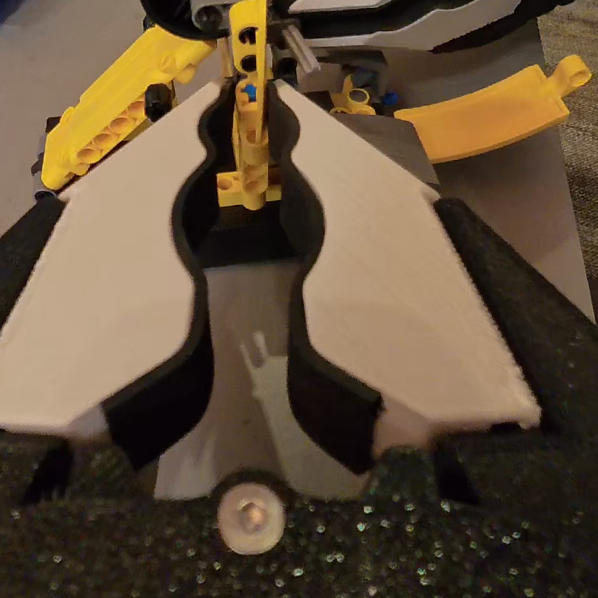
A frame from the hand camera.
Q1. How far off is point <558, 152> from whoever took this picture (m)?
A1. Its depth is about 0.255 m.

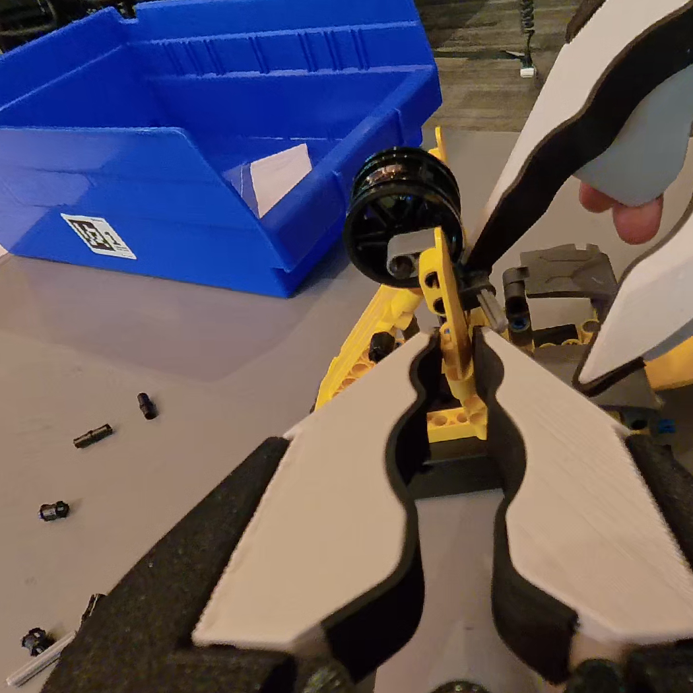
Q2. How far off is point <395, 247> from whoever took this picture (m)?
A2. Its depth is about 0.134 m.

